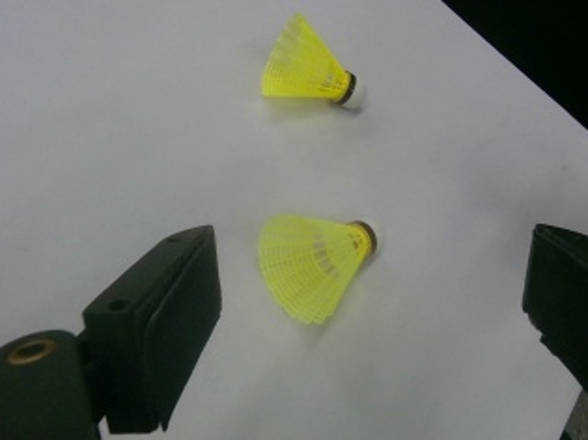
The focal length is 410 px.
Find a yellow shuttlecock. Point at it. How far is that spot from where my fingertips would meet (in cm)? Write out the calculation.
Where the fingertips would meet: at (367, 250), depth ≈ 11.4 cm
Yellow shuttlecock: at (314, 250), depth ≈ 23.8 cm
Ahead = object depth − fingertip depth = 23.8 − 11.4 = 12.4 cm
Right of the fingertips ≈ -2.0 cm
Down from the fingertips ≈ 0.8 cm
Straight-line distance = √(ahead² + right² + down²) = √(12.4² + (-2.0)² + 0.8²) = 12.6 cm
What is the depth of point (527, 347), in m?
0.294
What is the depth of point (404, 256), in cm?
29.6
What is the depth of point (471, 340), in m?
0.281
